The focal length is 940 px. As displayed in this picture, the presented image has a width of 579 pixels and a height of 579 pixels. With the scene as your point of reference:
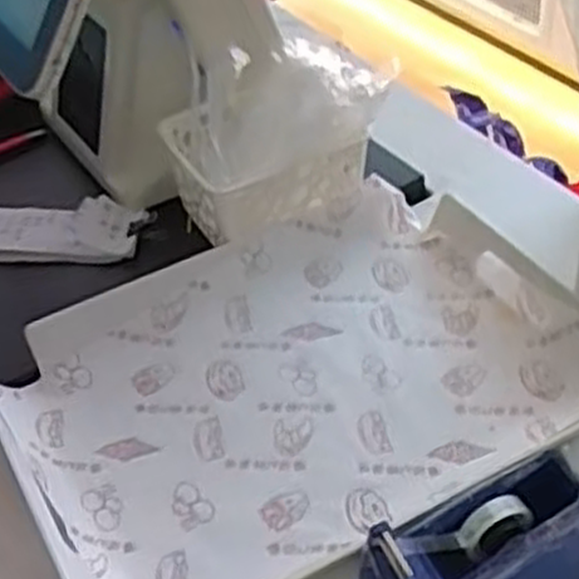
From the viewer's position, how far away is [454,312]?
0.698 metres

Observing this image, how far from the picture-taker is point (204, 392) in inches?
25.85

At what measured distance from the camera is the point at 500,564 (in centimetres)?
47.8

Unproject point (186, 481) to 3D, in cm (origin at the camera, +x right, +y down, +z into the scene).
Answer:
(-6.6, 12.3, 60.4)

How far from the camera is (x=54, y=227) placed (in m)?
0.776

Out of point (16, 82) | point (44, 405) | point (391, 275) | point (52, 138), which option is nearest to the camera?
point (16, 82)

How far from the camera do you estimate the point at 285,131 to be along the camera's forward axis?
27.89 inches

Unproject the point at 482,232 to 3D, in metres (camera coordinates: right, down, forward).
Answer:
(0.149, -0.043, 0.730)

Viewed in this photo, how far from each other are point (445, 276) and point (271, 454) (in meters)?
0.210

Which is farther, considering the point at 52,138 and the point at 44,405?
the point at 52,138

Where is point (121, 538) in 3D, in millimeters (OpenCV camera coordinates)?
(-103, 152, 575)

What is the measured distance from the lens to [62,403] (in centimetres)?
65.9

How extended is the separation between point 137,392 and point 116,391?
0.65 inches

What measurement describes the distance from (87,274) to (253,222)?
0.141 m

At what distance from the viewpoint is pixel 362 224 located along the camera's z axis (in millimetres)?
746

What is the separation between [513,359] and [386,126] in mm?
249

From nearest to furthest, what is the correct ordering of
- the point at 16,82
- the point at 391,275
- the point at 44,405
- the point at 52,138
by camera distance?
the point at 16,82
the point at 44,405
the point at 391,275
the point at 52,138

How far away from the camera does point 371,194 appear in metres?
0.738

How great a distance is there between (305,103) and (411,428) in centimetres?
24.9

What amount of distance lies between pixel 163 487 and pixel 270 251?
0.217m

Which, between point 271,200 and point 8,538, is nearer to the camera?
point 8,538

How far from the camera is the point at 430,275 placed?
736mm
